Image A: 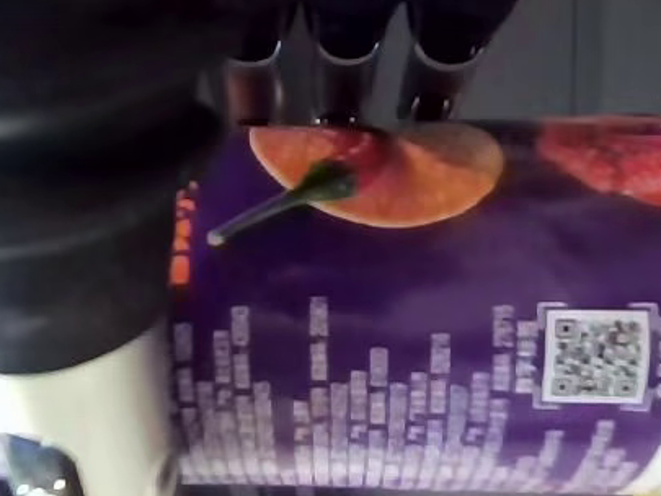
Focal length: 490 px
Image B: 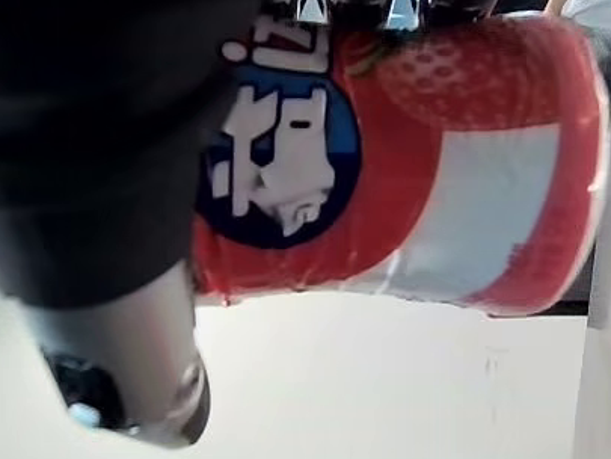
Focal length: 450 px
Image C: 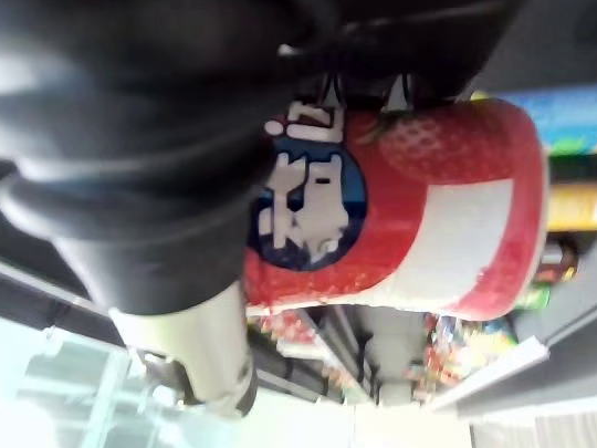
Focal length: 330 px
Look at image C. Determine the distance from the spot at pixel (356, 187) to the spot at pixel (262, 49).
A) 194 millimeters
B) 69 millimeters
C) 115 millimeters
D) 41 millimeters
D)

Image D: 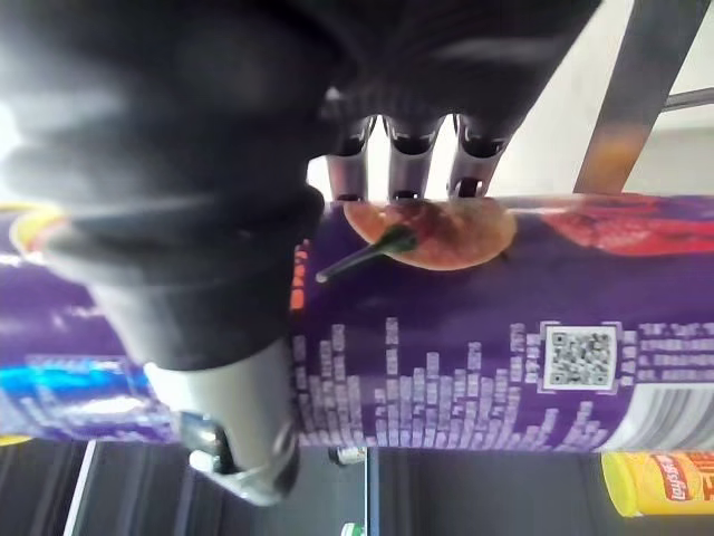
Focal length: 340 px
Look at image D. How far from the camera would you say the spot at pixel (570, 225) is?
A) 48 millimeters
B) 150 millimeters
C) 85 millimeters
C)

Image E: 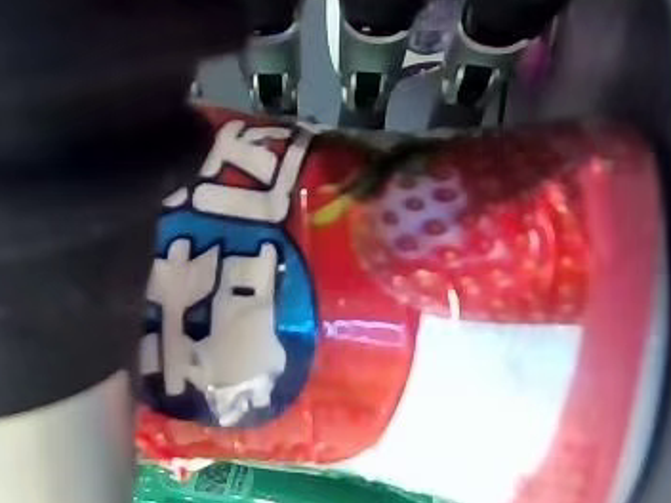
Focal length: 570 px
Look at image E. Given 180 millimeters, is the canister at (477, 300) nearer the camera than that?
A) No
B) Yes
B)

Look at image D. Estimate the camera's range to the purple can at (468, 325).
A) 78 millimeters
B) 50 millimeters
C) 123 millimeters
A)

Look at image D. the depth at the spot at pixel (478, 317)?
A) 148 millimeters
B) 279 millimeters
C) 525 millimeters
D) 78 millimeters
D)

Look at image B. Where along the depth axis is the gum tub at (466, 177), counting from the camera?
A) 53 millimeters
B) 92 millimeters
B)

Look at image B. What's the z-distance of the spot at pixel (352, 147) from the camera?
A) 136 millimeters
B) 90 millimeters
B)

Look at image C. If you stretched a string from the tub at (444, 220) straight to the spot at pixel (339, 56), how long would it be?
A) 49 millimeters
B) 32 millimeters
A)

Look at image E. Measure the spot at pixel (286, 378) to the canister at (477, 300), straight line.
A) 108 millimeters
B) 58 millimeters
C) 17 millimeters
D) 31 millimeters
D)

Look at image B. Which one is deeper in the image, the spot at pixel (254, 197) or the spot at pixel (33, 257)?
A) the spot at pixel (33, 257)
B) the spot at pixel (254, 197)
B)

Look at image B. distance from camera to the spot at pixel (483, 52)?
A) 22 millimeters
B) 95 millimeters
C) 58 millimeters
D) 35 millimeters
B)

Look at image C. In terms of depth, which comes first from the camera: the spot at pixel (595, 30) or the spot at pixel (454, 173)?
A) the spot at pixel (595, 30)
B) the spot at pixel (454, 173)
B)

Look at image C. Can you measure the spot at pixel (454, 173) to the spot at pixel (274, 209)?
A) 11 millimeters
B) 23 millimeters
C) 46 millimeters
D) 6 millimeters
C)

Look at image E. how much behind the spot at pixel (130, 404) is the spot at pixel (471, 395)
20 millimeters

